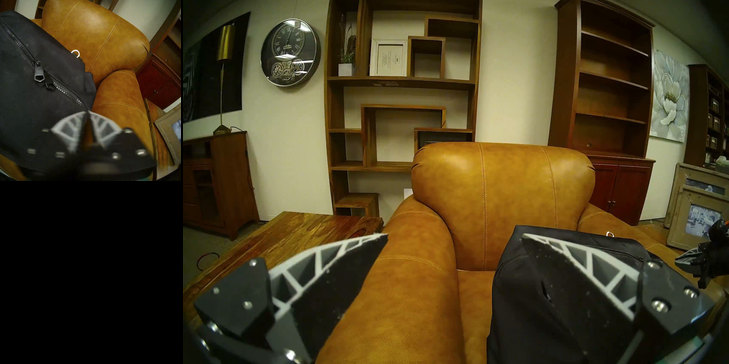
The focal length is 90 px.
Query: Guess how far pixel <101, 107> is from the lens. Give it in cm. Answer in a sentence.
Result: The depth at pixel <101, 107> is 35.8 cm.
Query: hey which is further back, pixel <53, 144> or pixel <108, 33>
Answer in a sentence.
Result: Of the two, pixel <53, 144> and pixel <108, 33>, the farther is pixel <108, 33>.
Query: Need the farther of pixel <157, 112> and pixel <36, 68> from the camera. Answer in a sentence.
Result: Given pixel <157, 112> and pixel <36, 68>, the farther one from the lens is pixel <157, 112>.
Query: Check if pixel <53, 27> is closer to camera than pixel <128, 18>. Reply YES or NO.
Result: YES
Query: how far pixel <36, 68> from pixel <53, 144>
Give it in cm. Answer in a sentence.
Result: Going straight from pixel <36, 68> to pixel <53, 144> covers 9.8 cm.
